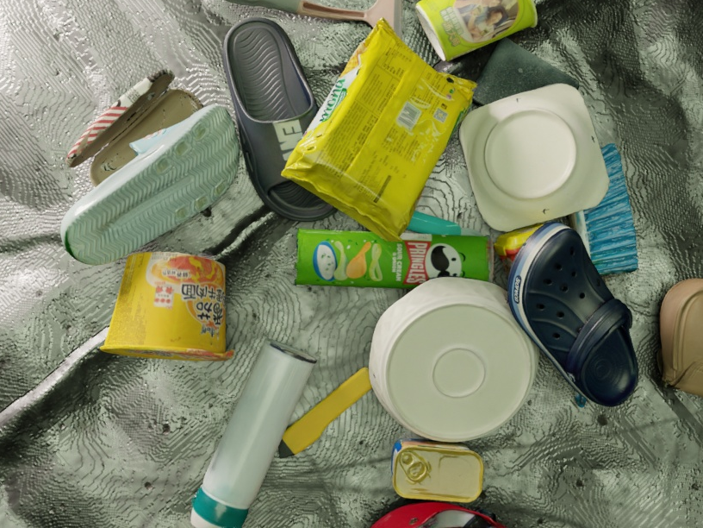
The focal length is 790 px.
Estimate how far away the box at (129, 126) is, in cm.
93.7
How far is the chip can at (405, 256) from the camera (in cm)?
94.9
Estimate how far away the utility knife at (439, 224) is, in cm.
98.4
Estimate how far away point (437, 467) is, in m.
0.894
